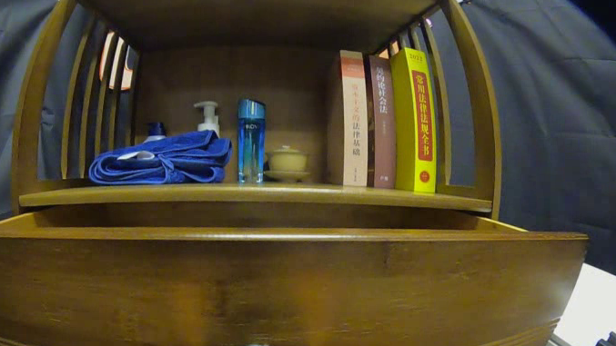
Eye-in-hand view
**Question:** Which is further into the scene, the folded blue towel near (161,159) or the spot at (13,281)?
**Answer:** folded blue towel near (161,159)

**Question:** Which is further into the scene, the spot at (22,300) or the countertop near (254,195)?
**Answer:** countertop near (254,195)

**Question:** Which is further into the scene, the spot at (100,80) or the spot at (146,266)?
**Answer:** spot at (100,80)

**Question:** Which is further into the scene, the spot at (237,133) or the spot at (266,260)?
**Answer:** spot at (237,133)

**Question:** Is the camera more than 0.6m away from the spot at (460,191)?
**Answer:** No

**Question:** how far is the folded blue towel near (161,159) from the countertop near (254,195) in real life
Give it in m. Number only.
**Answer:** 0.172

